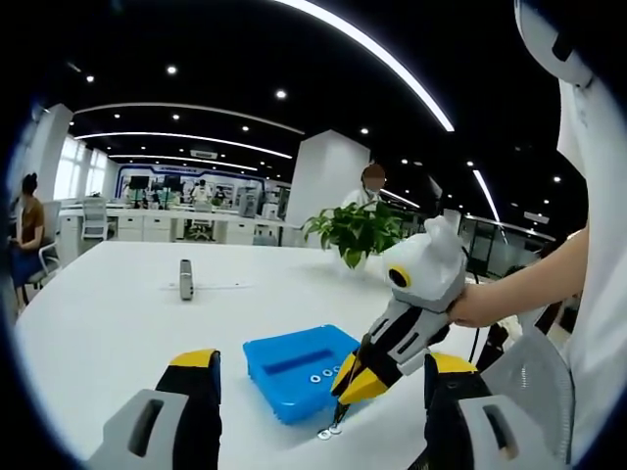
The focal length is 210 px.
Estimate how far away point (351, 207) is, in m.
0.81
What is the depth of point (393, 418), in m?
0.20
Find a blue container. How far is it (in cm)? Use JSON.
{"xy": [284, 362], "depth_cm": 28.3}
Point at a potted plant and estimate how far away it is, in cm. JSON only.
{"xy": [358, 230], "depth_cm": 71.7}
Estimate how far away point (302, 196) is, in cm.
339.6
